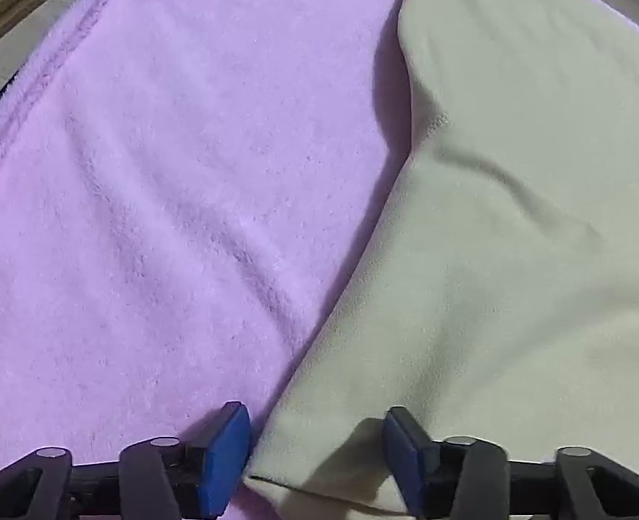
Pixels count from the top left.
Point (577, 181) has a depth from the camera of 263 mm.
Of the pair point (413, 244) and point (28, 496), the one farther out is point (413, 244).
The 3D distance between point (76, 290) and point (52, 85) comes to 101 mm.
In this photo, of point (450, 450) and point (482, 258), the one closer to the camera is point (450, 450).
